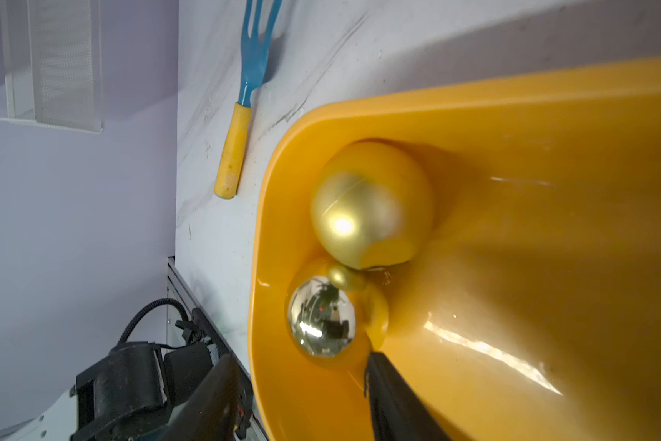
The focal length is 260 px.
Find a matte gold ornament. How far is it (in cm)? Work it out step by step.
Location: (367, 206)
Opposite edges: (317, 189), (431, 226)
Span in pixels = sqrt((431 - 317)^2 + (226 - 189)^2) = 120 px
Physical span ≈ 5.4 cm
Distance = focal length * physical span / span in pixels = 260 * 5.4 / 120 = 11.7 cm
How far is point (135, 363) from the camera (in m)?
0.293
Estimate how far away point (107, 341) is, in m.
0.572
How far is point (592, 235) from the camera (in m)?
0.092
